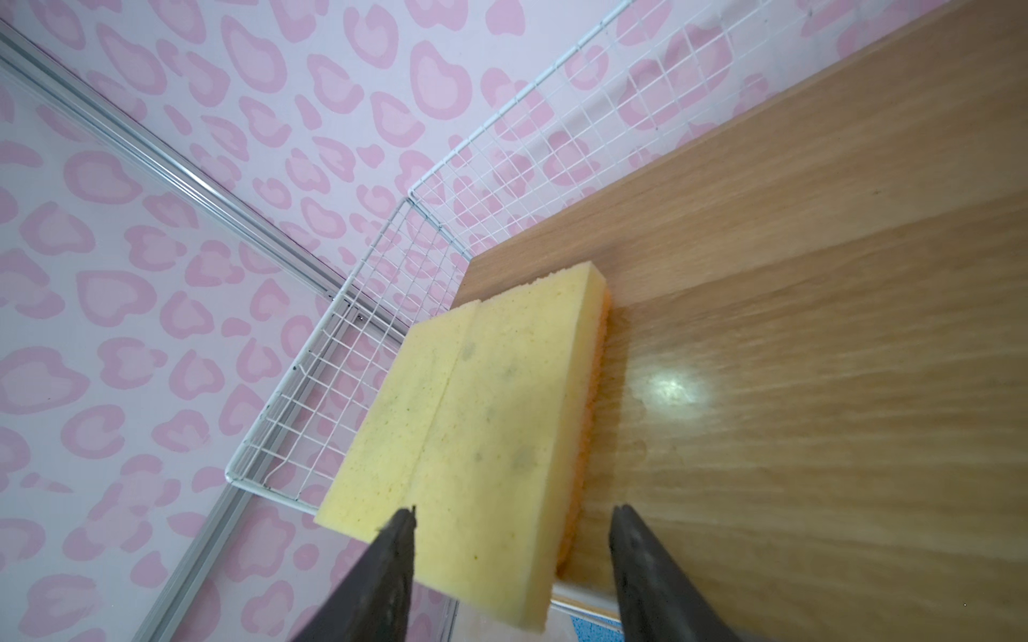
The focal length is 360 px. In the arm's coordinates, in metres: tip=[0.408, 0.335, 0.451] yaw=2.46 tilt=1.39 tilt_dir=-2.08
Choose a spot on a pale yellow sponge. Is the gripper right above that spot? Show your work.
Pale yellow sponge: at (365, 496)
Where the gripper would land: (529, 536)
Error right in the image: about -0.091 m
Error up in the image: about 0.036 m
Image right, in the arm's axes = (cos(yaw), sin(yaw)) = (cos(2.46), sin(2.46)) = (-0.777, 0.630)
Image up, in the arm's axes = (-sin(yaw), cos(yaw)) = (-0.630, -0.777)
Move = error right * image right + error up * image up = -0.091 * (-0.777, 0.630) + 0.036 * (-0.630, -0.777) = (0.048, -0.085) m
Goal = tip + move = (0.408, 0.335) + (0.048, -0.085) = (0.456, 0.250) m
Distance to move = sqrt(0.048^2 + (-0.085)^2) = 0.098 m
Lined up (within 0.02 m)? 0.098 >= 0.02, so no
